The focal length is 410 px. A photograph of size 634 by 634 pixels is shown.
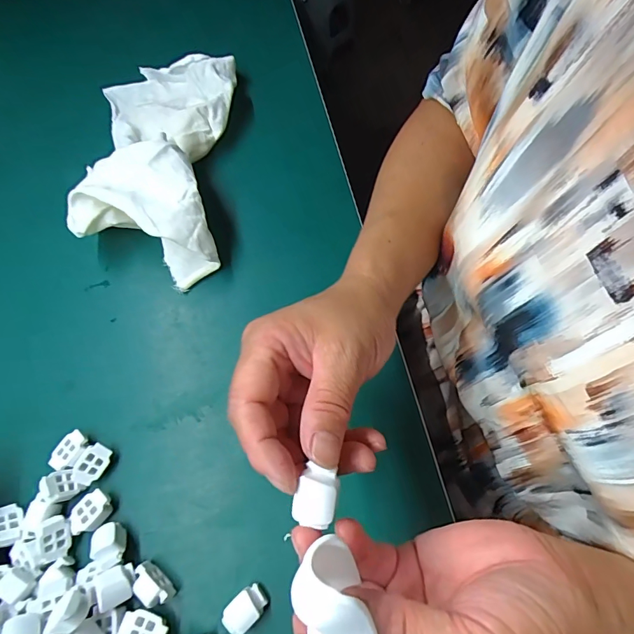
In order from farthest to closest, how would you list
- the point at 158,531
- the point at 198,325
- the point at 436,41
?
the point at 436,41 > the point at 198,325 > the point at 158,531

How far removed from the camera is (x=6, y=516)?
27.5 cm

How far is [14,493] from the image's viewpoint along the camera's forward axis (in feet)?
0.946

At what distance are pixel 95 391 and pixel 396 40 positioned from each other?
1821 millimetres

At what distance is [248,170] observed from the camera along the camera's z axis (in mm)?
415

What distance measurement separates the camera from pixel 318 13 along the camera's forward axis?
132.3 cm

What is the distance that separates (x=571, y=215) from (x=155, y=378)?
29.6cm

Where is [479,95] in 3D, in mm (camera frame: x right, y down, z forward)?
(101, -138, 253)

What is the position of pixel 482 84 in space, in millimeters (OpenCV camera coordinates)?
(101, -142, 248)

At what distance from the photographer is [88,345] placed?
33.9 cm

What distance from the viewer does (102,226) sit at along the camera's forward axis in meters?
0.342

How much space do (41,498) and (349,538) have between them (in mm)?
226

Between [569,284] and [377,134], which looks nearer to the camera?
[569,284]

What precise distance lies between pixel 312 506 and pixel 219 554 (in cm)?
14.2

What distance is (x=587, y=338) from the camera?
0.187m

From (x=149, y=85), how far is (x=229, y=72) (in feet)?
0.310

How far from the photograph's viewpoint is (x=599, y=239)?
175 mm

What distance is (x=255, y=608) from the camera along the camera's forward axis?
247 millimetres

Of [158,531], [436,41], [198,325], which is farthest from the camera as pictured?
[436,41]

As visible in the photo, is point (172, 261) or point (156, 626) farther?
point (172, 261)

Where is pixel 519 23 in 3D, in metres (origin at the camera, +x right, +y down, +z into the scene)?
(0.103, -0.149, 0.207)

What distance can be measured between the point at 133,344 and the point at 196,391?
0.068m

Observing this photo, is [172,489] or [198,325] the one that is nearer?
[172,489]
